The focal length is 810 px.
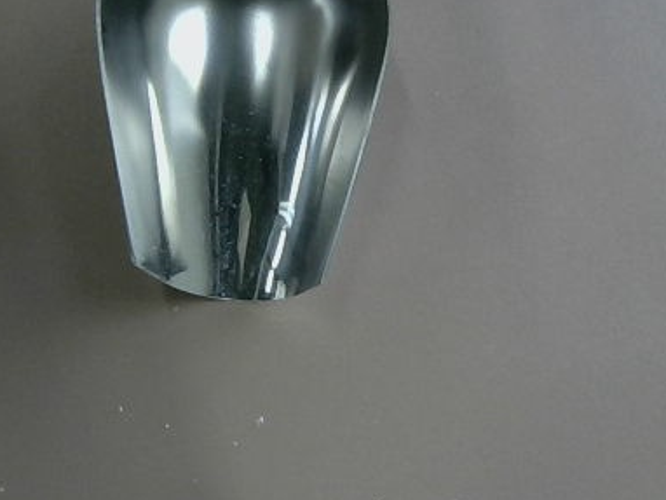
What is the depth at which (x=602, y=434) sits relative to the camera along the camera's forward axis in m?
0.310

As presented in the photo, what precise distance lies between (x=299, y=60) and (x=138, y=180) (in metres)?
0.069

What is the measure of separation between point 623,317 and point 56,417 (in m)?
0.221

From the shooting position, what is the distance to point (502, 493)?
1.019ft

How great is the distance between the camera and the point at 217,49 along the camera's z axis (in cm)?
28.2

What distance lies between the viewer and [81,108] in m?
0.310

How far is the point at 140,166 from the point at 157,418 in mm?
98

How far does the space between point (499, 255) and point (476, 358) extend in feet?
0.134

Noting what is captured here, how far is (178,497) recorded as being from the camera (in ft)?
1.024

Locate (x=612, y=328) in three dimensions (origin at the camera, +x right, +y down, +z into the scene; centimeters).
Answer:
(10.9, 3.1, 30.9)

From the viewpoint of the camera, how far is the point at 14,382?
31.2 centimetres

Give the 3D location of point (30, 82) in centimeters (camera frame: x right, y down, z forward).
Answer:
(-11.4, -6.3, 31.0)

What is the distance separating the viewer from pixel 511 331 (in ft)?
1.014

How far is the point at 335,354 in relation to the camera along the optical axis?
0.310 meters

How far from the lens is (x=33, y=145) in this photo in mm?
310

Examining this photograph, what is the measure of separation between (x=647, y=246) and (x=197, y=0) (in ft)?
0.624

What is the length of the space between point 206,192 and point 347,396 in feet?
0.310

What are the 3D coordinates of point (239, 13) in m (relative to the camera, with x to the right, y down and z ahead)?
(-0.032, -0.082, 0.281)
